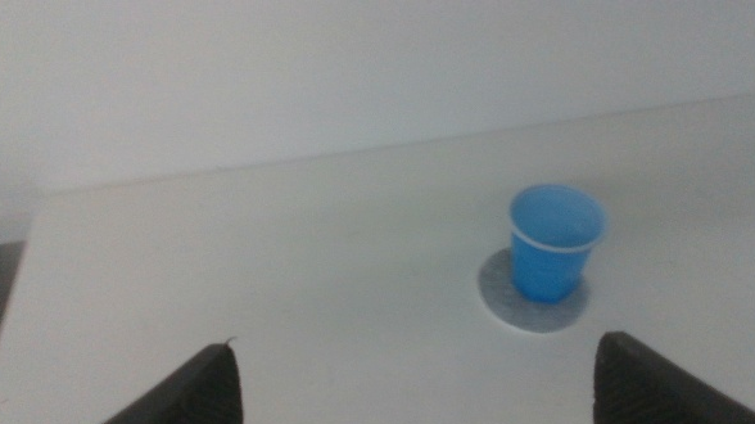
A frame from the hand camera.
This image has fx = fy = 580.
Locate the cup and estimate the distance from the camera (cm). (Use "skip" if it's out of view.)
(555,242), 44 centimeters
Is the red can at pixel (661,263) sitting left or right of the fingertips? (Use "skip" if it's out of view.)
skip
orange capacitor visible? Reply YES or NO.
NO.
